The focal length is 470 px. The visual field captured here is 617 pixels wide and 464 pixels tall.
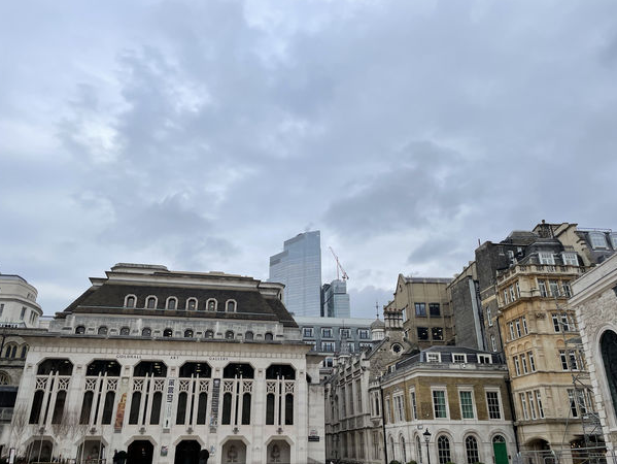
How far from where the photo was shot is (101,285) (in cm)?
5729

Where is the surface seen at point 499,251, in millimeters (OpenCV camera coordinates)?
(20704, 2093, 51211)

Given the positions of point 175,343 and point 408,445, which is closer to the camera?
point 408,445

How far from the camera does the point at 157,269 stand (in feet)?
203

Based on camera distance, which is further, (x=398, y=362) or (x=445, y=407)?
(x=398, y=362)

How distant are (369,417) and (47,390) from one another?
33.8 metres

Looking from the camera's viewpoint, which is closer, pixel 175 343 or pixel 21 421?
pixel 21 421

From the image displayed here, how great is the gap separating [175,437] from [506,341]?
33.4m

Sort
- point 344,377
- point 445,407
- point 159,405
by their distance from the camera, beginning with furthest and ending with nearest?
point 344,377 > point 159,405 > point 445,407

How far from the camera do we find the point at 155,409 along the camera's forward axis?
158 feet

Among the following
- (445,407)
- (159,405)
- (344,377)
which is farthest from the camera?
(344,377)

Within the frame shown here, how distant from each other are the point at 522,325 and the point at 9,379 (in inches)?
2364

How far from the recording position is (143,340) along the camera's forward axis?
162 ft

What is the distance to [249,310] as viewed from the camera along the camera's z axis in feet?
182

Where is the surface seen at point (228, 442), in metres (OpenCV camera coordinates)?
(-8.43, 22.09, 49.08)

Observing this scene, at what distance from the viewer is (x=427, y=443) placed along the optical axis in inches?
1453

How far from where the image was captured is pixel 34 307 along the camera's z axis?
79.2m

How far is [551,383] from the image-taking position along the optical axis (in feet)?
127

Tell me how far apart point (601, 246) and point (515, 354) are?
1466 cm

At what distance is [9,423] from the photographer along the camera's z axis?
4641 cm

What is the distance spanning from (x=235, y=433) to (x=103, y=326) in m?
18.1

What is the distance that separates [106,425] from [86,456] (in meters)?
4.24

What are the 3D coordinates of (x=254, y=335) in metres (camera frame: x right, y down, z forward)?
(-6.04, 11.68, 52.87)
